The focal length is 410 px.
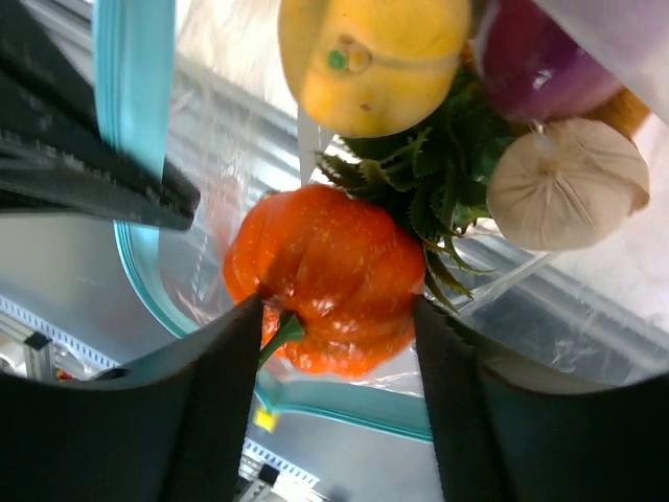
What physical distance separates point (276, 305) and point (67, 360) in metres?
0.726

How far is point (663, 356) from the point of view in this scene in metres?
0.353

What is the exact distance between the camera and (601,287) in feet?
1.100

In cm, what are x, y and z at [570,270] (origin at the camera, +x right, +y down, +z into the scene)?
(19.7, 1.8, 33.6)

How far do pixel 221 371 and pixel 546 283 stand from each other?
33.5 centimetres

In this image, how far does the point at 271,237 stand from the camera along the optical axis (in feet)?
0.423

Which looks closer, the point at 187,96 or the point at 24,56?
the point at 24,56

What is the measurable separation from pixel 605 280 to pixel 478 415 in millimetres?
335

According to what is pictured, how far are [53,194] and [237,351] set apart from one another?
56 mm

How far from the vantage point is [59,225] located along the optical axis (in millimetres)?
502

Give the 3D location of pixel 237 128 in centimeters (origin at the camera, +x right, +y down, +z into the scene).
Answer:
(-8.4, -10.6, 35.8)

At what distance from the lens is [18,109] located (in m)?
0.071

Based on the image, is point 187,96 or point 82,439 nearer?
point 82,439

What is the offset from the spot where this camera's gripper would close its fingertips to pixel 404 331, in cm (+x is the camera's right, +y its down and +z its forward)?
(2.4, 1.0, -1.7)

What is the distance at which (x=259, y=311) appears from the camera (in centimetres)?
12.1

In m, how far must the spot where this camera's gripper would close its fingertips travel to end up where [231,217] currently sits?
0.282

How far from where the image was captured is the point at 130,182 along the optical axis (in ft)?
0.315

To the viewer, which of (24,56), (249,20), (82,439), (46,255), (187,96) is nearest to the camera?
(82,439)

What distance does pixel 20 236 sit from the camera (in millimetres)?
543

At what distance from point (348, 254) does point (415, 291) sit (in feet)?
0.096

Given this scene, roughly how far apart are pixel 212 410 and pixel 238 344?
23mm

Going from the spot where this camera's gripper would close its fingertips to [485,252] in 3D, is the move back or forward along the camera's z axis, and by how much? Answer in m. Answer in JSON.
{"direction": "forward", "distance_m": 0.199}

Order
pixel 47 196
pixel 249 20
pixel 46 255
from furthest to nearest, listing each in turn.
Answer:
pixel 46 255 → pixel 249 20 → pixel 47 196

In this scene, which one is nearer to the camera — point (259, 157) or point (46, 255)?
point (259, 157)

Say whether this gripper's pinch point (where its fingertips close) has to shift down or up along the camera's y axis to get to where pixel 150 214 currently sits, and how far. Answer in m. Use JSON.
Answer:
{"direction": "up", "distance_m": 0.026}

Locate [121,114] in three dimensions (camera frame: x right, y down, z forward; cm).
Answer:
(-4.4, -2.8, 8.5)

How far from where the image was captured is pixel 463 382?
0.075 meters
